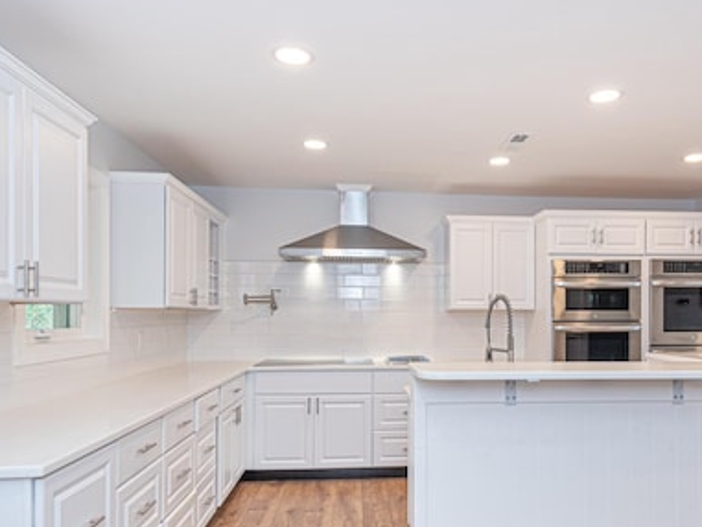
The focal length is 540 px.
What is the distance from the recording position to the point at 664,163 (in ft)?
12.1

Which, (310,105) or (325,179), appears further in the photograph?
(325,179)

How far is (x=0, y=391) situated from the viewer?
240 centimetres

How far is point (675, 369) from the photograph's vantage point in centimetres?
204

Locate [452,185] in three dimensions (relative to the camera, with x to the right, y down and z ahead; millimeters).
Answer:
(859, -639, 4514)

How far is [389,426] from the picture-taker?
4.07 m

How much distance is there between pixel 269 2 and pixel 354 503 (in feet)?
9.71

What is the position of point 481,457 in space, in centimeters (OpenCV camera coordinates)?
(58, 85, 226)

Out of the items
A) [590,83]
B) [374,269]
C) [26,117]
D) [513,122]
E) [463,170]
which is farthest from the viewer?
[374,269]

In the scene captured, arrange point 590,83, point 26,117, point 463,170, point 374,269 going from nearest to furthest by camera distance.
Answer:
point 26,117, point 590,83, point 463,170, point 374,269

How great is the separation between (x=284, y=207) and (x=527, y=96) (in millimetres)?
2675

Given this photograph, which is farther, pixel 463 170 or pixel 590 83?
pixel 463 170

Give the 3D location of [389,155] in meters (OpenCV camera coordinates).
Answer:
(0.28, -0.71, 3.75)

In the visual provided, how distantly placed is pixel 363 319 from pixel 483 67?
2.78 metres

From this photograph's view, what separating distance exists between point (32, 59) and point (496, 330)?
147 inches

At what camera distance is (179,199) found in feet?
12.1

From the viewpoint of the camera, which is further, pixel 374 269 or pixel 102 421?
pixel 374 269

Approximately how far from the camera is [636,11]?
1864 millimetres

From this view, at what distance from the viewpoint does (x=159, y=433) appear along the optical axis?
2376 millimetres

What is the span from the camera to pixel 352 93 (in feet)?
8.86

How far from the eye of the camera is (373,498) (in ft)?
12.0

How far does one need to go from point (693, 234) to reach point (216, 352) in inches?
159

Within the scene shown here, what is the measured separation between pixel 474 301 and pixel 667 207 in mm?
2181
